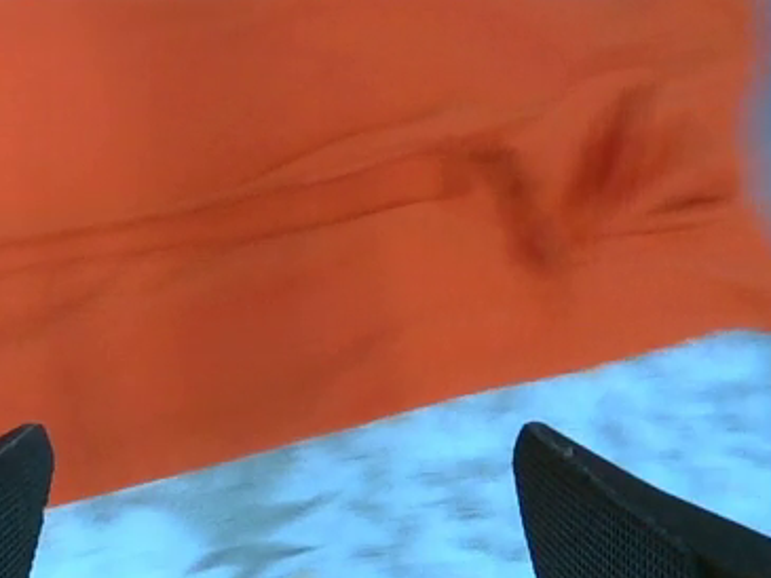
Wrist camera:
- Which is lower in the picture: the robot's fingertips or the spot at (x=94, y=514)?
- the spot at (x=94, y=514)
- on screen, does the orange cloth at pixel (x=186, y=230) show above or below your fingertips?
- above
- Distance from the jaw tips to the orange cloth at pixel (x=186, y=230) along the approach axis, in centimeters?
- 19.8 centimetres
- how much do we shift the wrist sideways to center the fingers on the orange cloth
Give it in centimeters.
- left 4.5 centimetres
